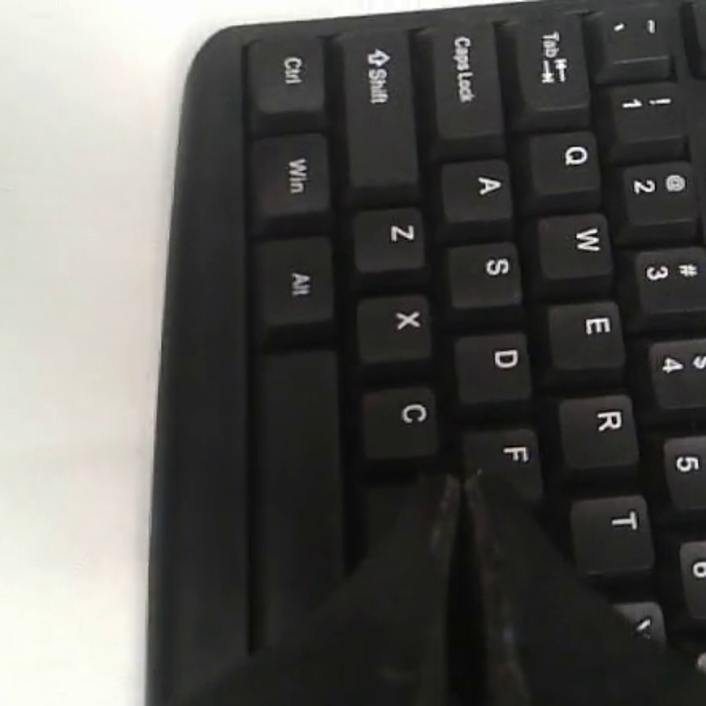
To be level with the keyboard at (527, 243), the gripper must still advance 5.5 cm.
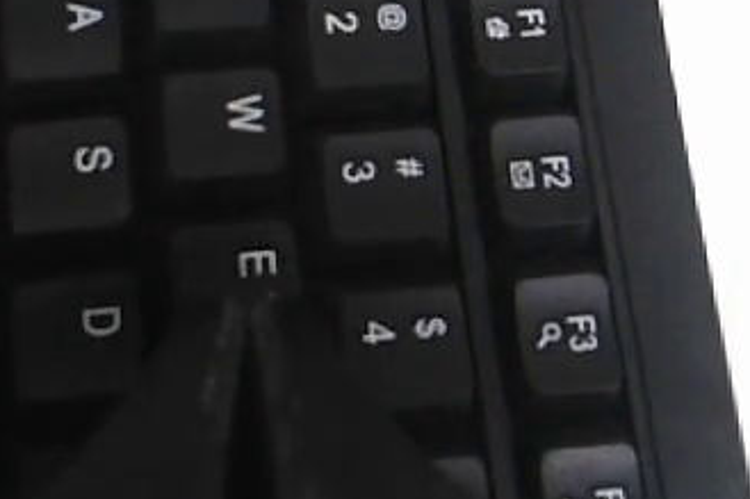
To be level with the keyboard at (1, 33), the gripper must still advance 3.1 cm.
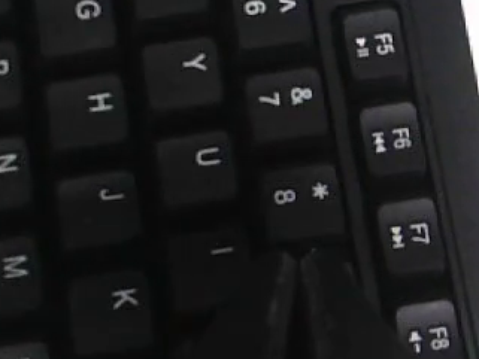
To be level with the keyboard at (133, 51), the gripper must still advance 3.7 cm.
